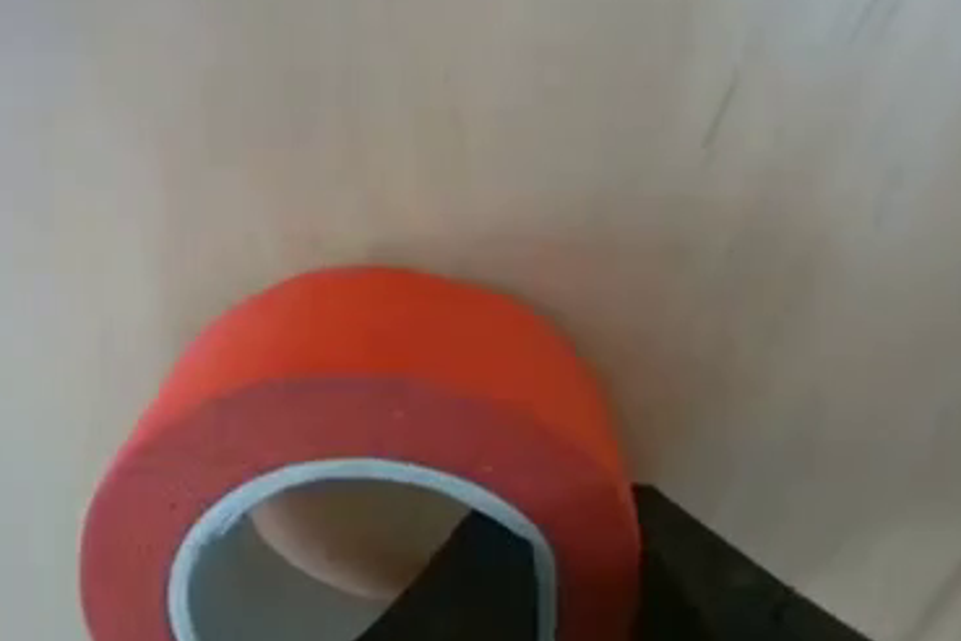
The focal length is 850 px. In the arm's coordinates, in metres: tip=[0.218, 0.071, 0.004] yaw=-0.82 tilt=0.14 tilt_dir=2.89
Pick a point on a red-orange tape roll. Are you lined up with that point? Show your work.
Red-orange tape roll: pixel (355, 504)
Going straight down, the gripper lands at: (577, 522)
Offset right in the picture: about -0.028 m
Offset up in the picture: about 0.004 m
Picture right, in the arm's axes = (cos(yaw), sin(yaw)) = (cos(-0.82), sin(-0.82)) = (0.682, -0.731)
Picture up, in the arm's axes = (-sin(yaw), cos(yaw)) = (0.731, 0.682)
Move = offset right * picture right + offset up * picture up = -0.028 * (0.682, -0.731) + 0.004 * (0.731, 0.682) = (-0.016, 0.023) m
Goal = tip + move = (0.218, 0.071) + (-0.016, 0.023) = (0.202, 0.094) m
Distance to move = sqrt((-0.016)^2 + 0.023^2) = 0.028 m
Lined up (within 0.02 m)? 0.028 >= 0.02, so no
